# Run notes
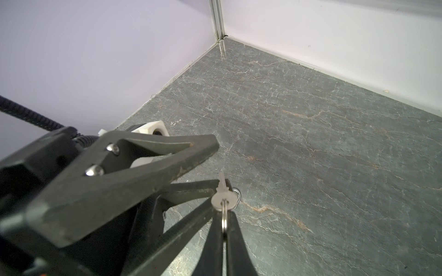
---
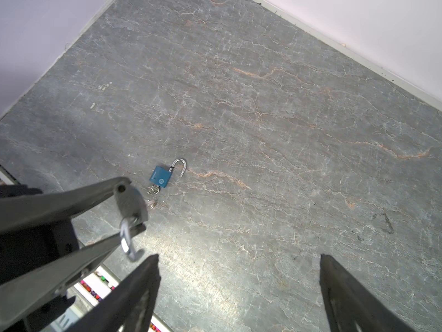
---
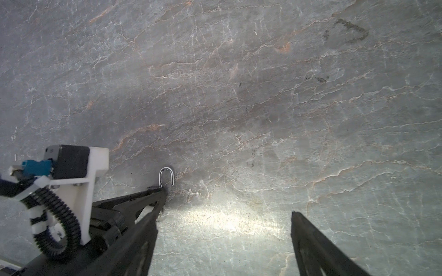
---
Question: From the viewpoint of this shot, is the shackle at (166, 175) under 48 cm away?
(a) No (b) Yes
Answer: b

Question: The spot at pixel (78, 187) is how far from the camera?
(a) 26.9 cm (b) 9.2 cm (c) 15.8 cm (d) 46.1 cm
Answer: c

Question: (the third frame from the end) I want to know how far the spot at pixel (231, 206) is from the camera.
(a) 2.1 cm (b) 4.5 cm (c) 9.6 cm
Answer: c

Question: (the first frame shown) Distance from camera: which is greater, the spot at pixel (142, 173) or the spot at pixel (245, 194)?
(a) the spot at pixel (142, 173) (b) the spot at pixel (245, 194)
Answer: b

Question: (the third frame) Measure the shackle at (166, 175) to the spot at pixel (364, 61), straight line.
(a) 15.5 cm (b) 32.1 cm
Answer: b

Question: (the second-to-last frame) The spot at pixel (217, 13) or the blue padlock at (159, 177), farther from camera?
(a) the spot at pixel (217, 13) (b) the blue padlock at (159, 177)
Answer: a

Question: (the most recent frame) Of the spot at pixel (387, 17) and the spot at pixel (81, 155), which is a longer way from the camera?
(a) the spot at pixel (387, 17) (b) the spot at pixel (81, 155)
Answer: a

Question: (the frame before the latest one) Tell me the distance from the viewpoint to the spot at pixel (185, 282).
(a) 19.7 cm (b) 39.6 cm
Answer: b

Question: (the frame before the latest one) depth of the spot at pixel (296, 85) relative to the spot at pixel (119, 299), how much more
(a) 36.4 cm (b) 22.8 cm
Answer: a

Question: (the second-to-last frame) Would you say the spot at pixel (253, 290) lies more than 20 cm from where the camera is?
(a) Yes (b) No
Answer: a

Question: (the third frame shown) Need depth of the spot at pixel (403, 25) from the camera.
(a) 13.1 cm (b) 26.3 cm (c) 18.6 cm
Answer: c

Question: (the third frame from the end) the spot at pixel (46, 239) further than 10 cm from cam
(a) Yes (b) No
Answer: b

